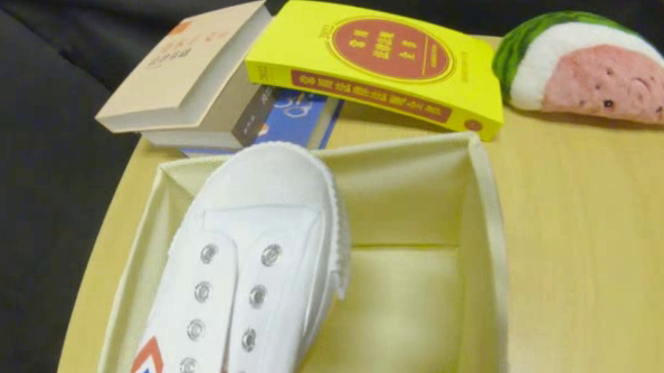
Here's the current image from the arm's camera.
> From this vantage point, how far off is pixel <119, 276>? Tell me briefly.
Pixel <119, 276> lies at roughly 36.1 centimeters from the camera.
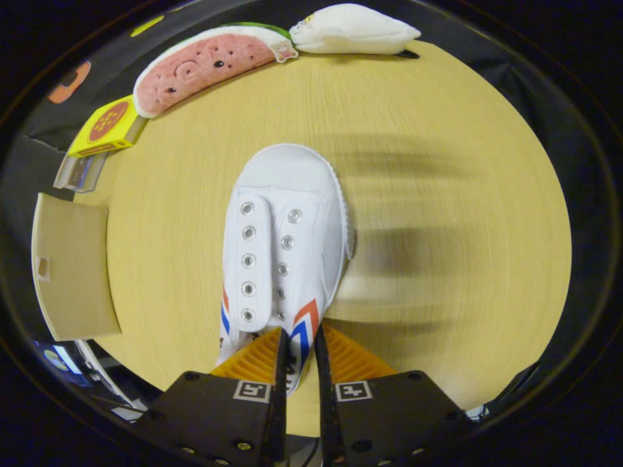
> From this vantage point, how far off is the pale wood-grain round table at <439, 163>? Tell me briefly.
The pale wood-grain round table at <439, 163> lies at roughly 15.6 centimeters from the camera.
